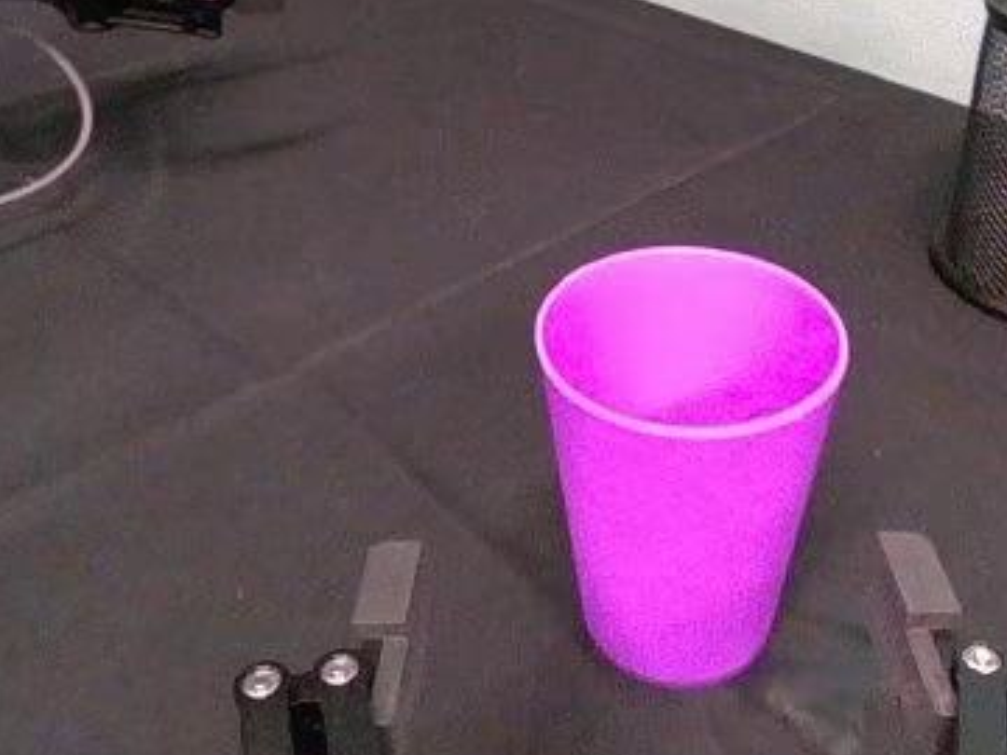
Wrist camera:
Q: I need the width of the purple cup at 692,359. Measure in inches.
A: ~2.1 in.
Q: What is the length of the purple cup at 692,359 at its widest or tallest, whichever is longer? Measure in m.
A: ~0.094 m.
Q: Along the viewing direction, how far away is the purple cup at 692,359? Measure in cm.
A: ~26.3 cm.
